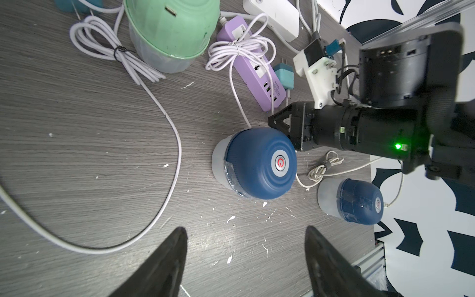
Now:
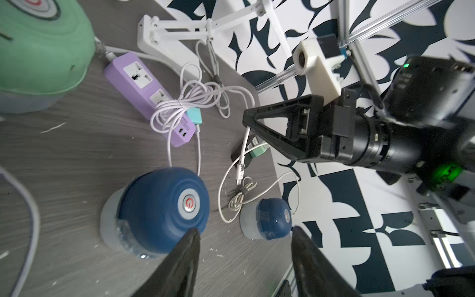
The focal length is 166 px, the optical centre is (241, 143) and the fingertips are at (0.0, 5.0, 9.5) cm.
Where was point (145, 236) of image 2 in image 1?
[244, 179]
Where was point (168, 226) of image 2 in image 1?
[262, 177]
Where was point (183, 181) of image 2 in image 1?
[277, 142]
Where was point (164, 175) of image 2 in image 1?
[261, 133]
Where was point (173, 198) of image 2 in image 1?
[268, 155]
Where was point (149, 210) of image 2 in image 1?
[249, 160]
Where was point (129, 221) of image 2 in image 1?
[233, 164]
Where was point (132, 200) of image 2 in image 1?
[236, 149]
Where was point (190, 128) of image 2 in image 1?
[280, 94]
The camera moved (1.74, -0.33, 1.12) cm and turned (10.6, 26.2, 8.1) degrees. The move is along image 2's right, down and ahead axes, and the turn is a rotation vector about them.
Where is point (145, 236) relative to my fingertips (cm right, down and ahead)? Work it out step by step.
Same point in image 1: (244, 179)
Lens distortion: small
Without the rotation = (244, 179) rotated by (-10.6, -26.2, -8.1) degrees = (169, 224)
Parallax in x = 169 − 145 = 24 px
Pixels from centre = 169 − 241 = -72 px
Depth = (focal length × move right − pixels from centre × move ahead) / parallax = (166 × 1.74 − (-72) × 1.12) / 24 = (288.84 − (-80.64)) / 24 = 369.48 / 24 = 15.4 cm
Right of the camera ≈ -8.9 cm
Down from the camera ≈ 8.1 cm
Offset = (right, down, depth) − fingertips = (-8.9, 8.1, 15.4) − (0.0, 5.0, 9.5) = (-8.9, 3.1, 5.9) cm
Would closing now pinch that exact spot? no
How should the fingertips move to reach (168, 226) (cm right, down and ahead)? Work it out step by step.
Same point in image 1: (262, 177)
Lens distortion: small
Without the rotation = (262, 177) rotated by (-10.6, -26.2, -8.1) degrees = (191, 215)
Parallax in x = 191 − 168 = 23 px
Pixels from centre = 191 − 241 = -50 px
Depth = (focal length × move right − pixels from centre × move ahead) / parallax = (166 × 1.74 − (-50) × 1.12) / 23 = (288.84 − (-56)) / 23 = 344.84 / 23 = 15.0 cm
Right of the camera ≈ -6.6 cm
Down from the camera ≈ 7.1 cm
Offset = (right, down, depth) − fingertips = (-6.6, 7.1, 15.0) − (0.0, 5.0, 9.5) = (-6.6, 2.1, 5.5) cm
Would closing now pinch that exact spot? no
